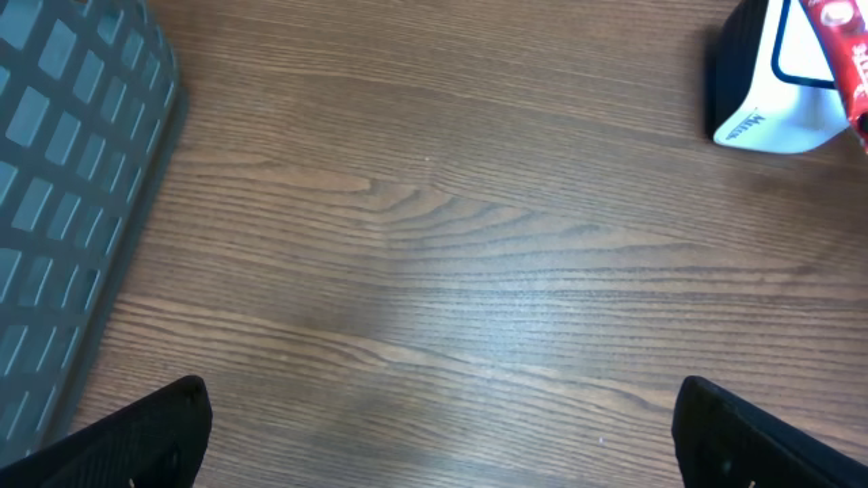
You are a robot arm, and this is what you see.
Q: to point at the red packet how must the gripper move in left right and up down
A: right by 27.5 cm, up by 7.2 cm
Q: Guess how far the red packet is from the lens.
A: approx. 29.3 cm
